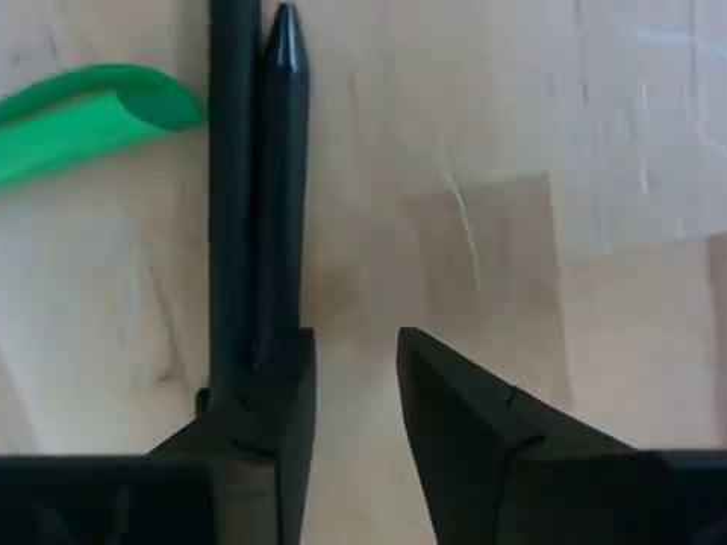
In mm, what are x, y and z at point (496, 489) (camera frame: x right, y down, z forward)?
(17, 28, 64)

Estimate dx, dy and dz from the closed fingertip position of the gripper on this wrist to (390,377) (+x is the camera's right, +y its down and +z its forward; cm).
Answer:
(0.5, 0.9, 2.2)

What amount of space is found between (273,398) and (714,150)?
11.0 centimetres

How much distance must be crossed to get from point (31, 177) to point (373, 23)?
3.36 inches

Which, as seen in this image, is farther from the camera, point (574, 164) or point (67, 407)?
point (67, 407)

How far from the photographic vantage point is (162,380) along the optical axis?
0.132 m

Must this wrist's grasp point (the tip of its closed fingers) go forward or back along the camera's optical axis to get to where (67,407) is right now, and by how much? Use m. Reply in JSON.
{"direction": "forward", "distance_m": 0.025}

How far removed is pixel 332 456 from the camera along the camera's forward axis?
13.8 cm

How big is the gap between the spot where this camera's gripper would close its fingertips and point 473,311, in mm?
32

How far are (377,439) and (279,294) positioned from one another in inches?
2.14

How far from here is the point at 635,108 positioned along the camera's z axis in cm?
11.1

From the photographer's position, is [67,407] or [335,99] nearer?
[335,99]

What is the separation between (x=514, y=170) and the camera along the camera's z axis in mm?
115

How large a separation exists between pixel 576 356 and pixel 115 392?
0.410 ft

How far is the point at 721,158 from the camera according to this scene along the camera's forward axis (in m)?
0.114

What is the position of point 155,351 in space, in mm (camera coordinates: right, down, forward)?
(-57, 22, 129)

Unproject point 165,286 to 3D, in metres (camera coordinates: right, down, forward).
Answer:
(-0.051, 0.004, 0.123)

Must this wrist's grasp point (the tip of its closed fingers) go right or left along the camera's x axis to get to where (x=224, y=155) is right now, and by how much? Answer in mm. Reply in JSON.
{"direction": "left", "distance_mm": 31}

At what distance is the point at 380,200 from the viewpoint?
0.383 feet

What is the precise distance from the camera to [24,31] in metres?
0.105

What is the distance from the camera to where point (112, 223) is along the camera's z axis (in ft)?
0.383

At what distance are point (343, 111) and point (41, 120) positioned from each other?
6.7 cm

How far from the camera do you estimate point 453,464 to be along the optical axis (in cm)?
7.6
